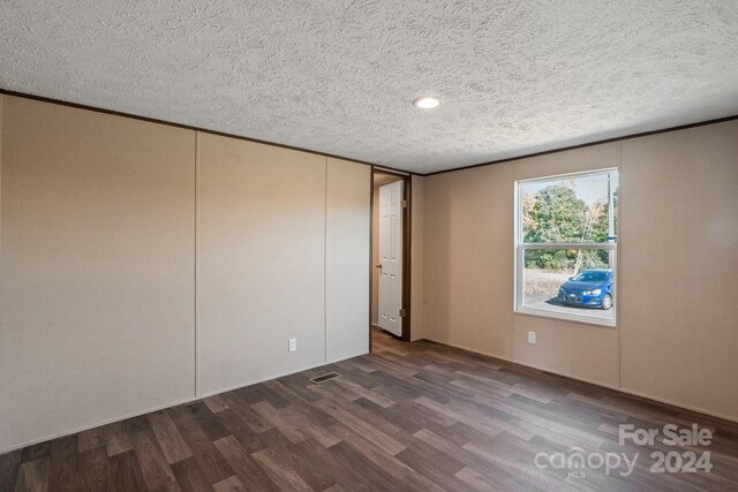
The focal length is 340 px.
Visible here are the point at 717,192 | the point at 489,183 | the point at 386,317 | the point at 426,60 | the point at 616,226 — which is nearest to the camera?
the point at 426,60

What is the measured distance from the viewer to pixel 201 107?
254 centimetres

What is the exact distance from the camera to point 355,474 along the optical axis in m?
2.05

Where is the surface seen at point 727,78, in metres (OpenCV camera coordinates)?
(2.11, -0.99, 2.04)

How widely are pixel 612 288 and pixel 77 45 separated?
169 inches

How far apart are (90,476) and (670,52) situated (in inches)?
155

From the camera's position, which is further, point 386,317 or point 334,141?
point 386,317

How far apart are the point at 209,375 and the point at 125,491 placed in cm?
117

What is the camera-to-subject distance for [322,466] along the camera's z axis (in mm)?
2123

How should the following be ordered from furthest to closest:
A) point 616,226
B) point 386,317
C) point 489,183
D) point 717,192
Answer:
point 386,317
point 489,183
point 616,226
point 717,192

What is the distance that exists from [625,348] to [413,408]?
6.63ft

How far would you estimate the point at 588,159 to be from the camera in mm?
3348

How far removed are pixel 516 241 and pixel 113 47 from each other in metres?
3.81

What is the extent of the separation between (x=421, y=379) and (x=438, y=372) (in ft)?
0.89

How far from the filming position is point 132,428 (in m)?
2.51

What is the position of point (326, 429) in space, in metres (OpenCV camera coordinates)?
(-0.31, 1.35, 2.53)

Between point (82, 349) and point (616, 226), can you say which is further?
point (616, 226)

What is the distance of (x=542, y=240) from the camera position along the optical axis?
3.77 meters

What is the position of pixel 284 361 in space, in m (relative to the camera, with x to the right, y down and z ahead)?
(-0.87, 1.18, 3.53)

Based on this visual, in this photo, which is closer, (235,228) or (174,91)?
(174,91)

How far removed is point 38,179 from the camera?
2.33 metres

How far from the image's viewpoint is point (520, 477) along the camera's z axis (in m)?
2.01

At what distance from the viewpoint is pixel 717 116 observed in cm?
264
